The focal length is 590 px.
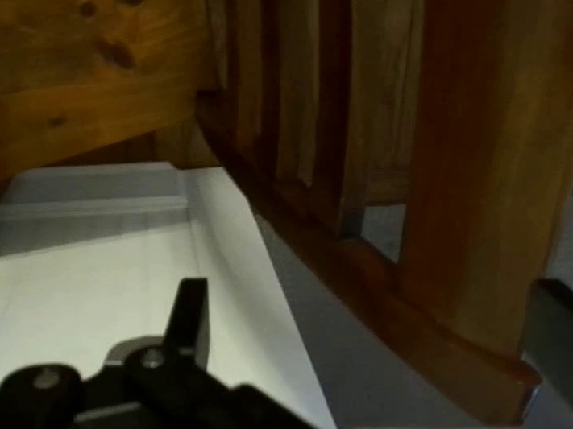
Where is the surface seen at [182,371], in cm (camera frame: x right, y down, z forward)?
(-2.0, 3.0, 11.0)

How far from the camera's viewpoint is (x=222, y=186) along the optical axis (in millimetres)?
1067

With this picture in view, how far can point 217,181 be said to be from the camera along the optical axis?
108.1cm

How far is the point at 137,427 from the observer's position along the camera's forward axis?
112 millimetres

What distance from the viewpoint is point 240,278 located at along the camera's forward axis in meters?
0.77

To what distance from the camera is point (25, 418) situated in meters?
0.09

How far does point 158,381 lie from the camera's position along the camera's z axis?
0.350 feet

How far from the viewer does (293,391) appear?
56.5cm

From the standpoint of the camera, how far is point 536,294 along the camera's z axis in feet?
0.53

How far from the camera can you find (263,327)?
2.200 feet
